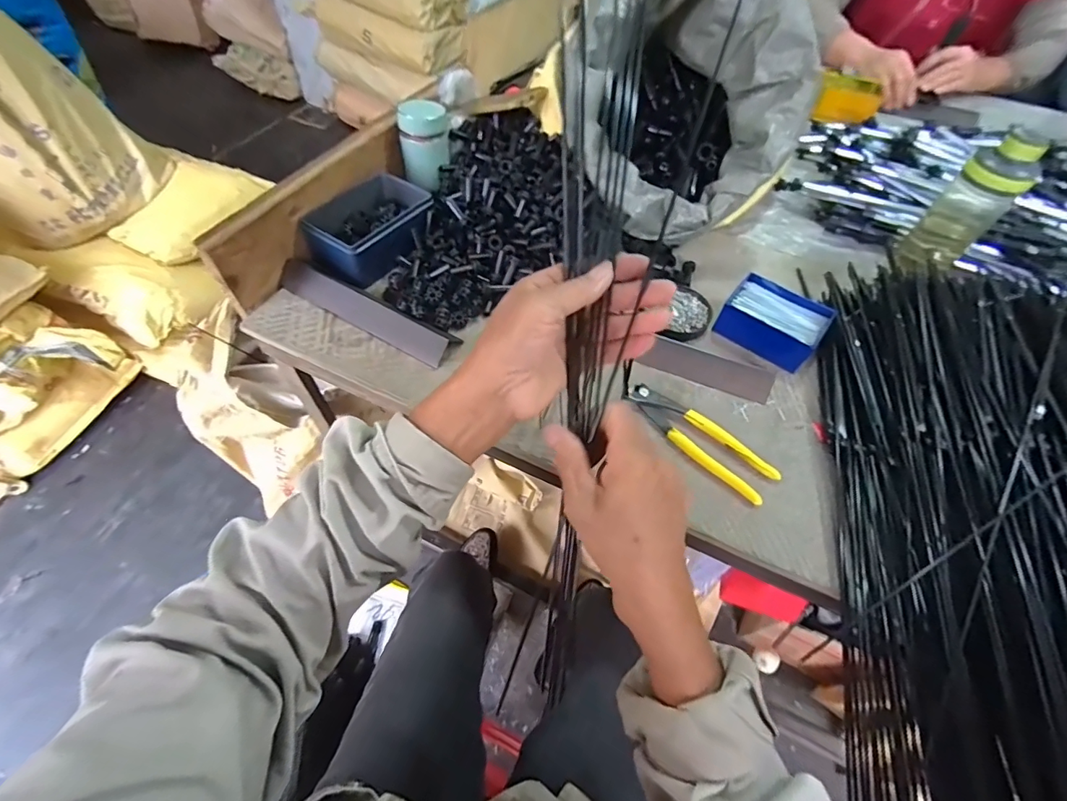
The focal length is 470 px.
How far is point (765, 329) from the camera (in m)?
0.54
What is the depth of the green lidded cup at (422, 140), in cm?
66.3
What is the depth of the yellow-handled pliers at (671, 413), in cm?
47.5
